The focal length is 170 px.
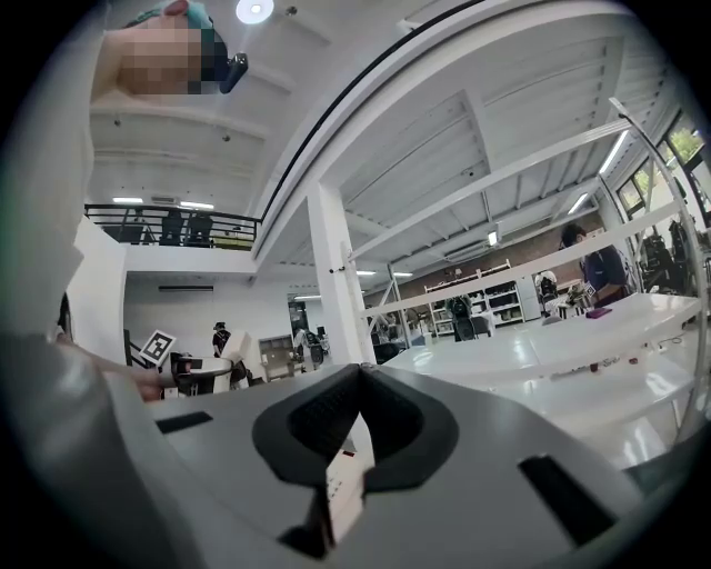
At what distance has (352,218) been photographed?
2.419 meters

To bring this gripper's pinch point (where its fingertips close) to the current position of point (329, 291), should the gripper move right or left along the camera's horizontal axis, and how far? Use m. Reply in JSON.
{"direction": "left", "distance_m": 0.205}

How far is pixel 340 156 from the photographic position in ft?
3.778

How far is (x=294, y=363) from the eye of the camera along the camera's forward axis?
396.3 centimetres

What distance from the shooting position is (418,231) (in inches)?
39.75

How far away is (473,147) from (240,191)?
6.614 metres

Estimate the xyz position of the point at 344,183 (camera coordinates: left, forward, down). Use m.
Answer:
(0.155, 1.800, -1.162)

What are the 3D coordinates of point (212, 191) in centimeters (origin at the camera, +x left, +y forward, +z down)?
(504.6, 431.4, -316.8)

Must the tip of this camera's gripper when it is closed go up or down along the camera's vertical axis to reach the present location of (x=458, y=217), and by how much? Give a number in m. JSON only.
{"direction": "up", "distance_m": 0.465}

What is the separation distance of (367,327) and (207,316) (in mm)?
3941

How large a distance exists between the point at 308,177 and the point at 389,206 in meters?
1.304

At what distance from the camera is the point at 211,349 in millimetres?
2881

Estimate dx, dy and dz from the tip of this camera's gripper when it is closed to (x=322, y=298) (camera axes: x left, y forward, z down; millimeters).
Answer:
(270, 1183, 68)

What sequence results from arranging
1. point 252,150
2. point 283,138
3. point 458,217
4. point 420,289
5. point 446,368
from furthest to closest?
point 420,289 > point 252,150 > point 283,138 > point 458,217 > point 446,368

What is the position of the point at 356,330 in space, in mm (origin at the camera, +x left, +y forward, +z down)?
(15, 1181, 344)

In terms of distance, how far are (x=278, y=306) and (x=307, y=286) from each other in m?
1.150

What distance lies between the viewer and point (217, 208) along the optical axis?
475.3 cm

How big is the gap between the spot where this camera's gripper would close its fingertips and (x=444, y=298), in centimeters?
76.8

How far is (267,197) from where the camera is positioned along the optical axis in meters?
4.165

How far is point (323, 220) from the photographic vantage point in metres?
1.284

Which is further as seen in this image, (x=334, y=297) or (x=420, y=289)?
(x=420, y=289)

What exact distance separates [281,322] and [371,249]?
397.5cm

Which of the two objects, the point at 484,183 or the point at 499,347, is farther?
the point at 499,347

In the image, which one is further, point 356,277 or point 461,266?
point 461,266

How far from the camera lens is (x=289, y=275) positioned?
419.6 centimetres

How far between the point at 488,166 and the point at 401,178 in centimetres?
114.8

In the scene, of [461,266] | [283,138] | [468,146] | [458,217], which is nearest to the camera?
[458,217]
